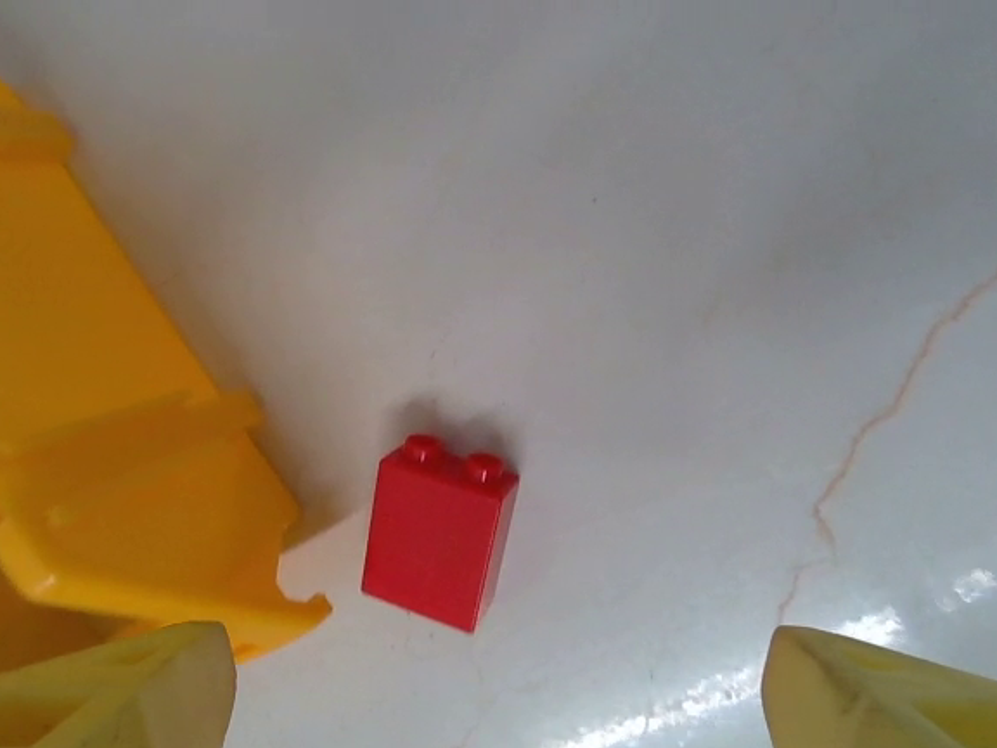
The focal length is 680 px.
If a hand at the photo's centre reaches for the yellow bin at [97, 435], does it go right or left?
left

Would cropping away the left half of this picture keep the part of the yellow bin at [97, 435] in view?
no

